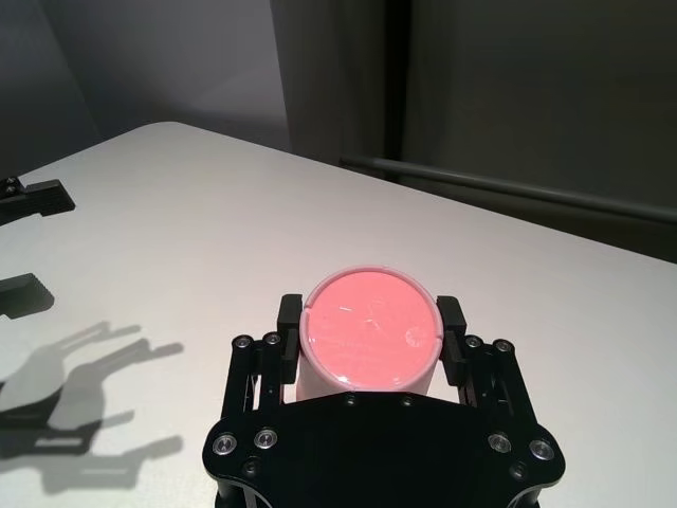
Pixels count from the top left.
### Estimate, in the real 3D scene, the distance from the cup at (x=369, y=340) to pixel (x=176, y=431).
7.6 in

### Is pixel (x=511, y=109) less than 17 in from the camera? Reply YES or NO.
NO

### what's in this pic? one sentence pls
A black gripper has its fingers on either side of a round pink-topped container on a white table, with part of another black gripper at the left and dark grey panels behind.

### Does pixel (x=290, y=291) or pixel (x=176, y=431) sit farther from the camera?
Pixel (x=290, y=291)

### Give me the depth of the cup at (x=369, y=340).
6.0 in

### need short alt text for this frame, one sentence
Black gripper around a pink-topped round container on a white table.

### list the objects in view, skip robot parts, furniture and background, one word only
Container

